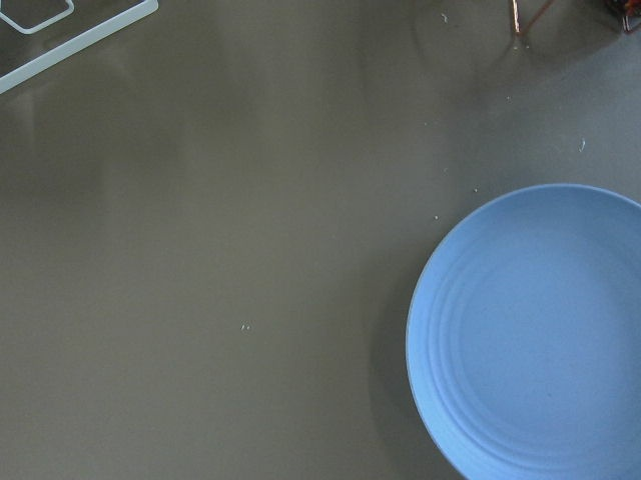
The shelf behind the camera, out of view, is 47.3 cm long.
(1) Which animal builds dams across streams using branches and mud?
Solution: The beaver
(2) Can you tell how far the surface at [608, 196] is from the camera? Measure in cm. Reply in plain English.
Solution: Close to 33.5cm.
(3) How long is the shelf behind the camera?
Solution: The shelf behind the camera is 47.3 cm long.
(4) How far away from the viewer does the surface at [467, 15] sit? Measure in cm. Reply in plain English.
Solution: Its depth is about 36.9cm.
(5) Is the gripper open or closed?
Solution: I can't tell, because no gripper fingers can be clearly made out in the photo.
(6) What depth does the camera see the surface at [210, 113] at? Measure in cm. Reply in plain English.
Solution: The camera is 35.9cm from the surface at [210, 113].
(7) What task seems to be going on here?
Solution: It isn't clear from this view, as nothing is plainly being handled.
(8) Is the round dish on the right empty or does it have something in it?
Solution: Empty
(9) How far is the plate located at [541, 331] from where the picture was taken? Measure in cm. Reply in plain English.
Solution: Somewhere near 35.0cm.
